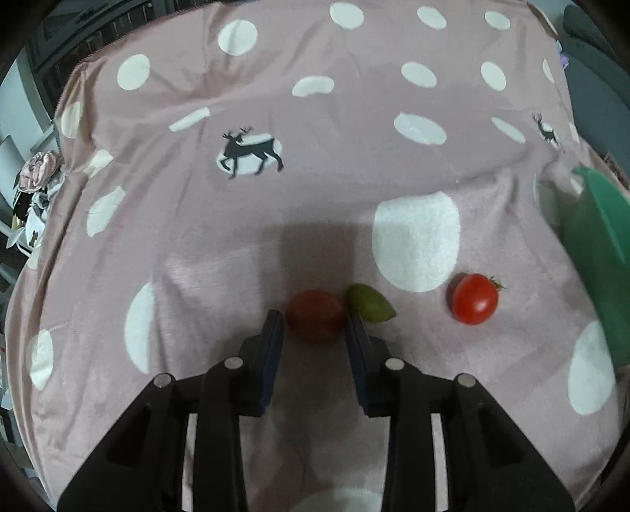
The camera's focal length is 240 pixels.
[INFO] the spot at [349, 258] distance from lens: 135 mm
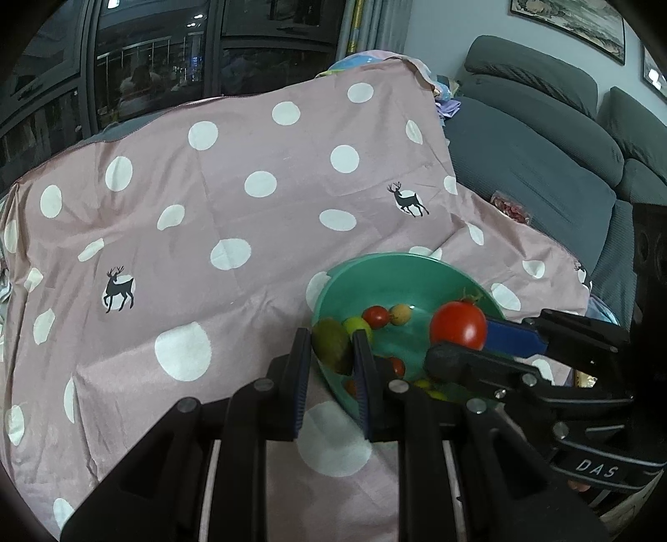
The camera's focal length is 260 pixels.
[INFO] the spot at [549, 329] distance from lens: 102 mm
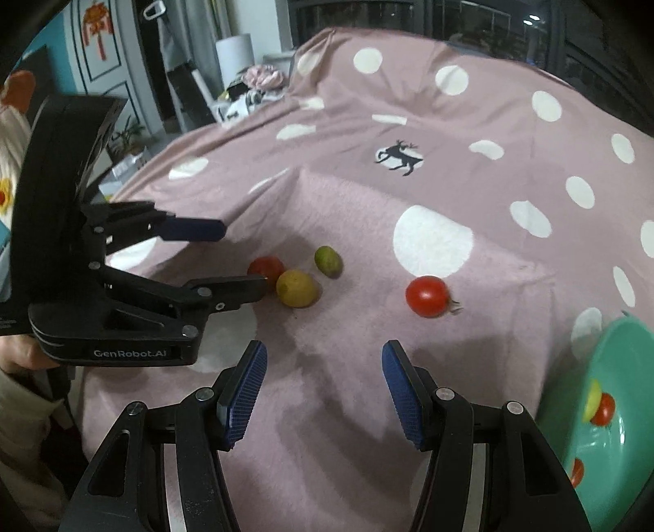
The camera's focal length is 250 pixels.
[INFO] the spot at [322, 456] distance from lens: 118 mm
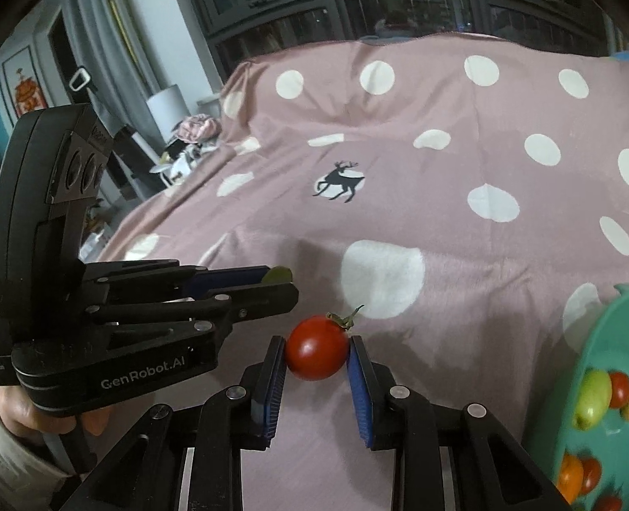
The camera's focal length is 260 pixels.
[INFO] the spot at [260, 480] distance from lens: 117 mm
